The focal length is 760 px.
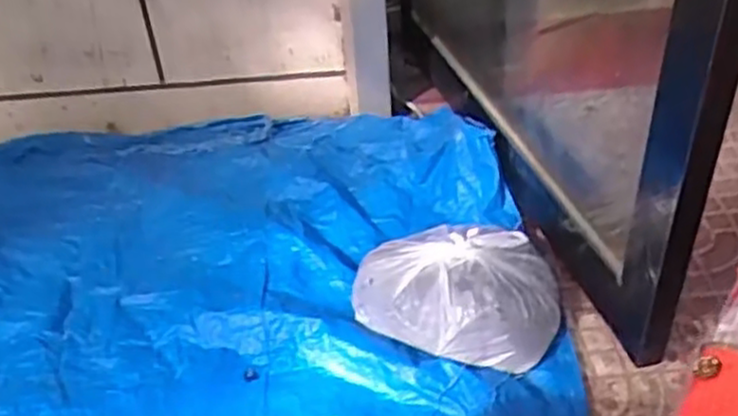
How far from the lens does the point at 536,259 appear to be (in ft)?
3.506

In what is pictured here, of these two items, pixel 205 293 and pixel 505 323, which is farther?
pixel 205 293

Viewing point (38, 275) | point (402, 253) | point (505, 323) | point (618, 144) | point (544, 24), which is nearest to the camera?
point (505, 323)

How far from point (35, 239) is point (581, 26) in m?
1.208

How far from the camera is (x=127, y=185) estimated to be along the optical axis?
130.6 centimetres

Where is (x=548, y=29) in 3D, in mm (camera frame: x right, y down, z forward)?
(393, -389, 1655)

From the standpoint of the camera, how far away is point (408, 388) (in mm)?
969

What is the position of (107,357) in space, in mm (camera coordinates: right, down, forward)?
(-364, 208, 1054)

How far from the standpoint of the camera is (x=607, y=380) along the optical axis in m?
0.989

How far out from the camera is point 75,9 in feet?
4.043

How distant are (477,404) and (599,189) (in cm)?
49.2

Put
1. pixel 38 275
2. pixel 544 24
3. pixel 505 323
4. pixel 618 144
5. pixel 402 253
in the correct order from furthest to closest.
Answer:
pixel 544 24 → pixel 618 144 → pixel 38 275 → pixel 402 253 → pixel 505 323

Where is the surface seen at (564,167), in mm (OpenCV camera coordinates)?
(340, -70, 1314)

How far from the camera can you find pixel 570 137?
4.636 ft

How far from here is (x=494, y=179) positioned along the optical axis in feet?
3.968

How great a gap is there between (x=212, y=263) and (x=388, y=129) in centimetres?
40.3

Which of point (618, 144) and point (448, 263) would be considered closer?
point (448, 263)

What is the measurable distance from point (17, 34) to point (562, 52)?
1058 mm

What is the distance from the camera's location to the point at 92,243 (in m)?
1.226

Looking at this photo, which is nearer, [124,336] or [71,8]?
[124,336]

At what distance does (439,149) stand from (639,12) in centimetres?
78.8

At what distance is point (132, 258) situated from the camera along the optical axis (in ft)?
3.925

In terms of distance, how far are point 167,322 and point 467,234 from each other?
446 millimetres
